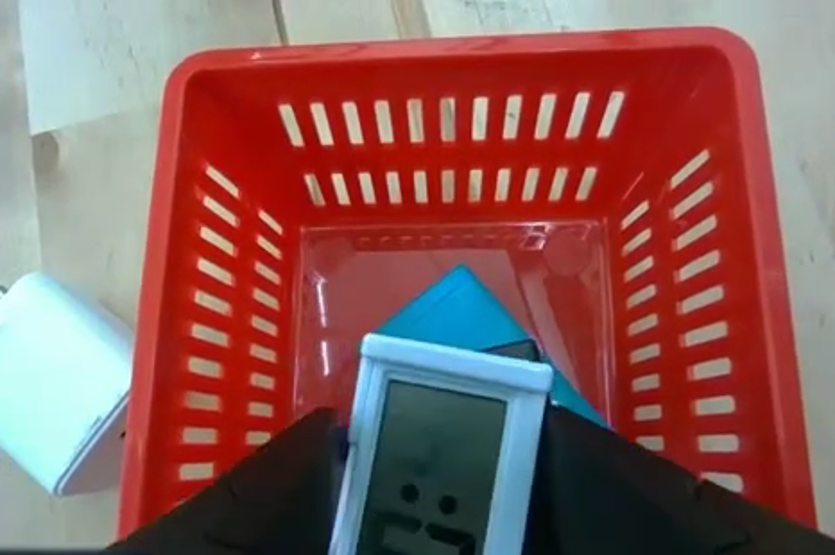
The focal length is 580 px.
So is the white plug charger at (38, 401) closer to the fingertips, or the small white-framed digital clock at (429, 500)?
That would be the small white-framed digital clock.
